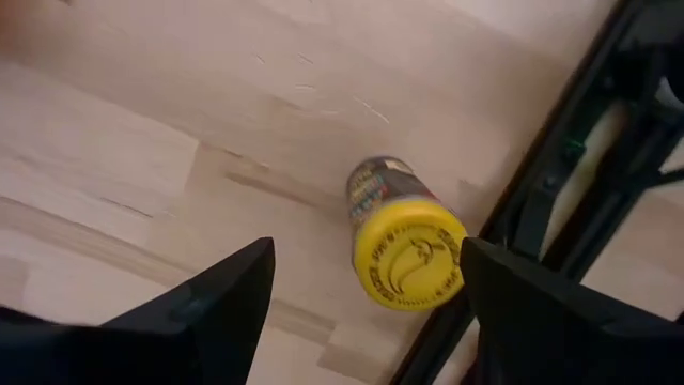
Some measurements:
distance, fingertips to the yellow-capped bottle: 4.9 centimetres.
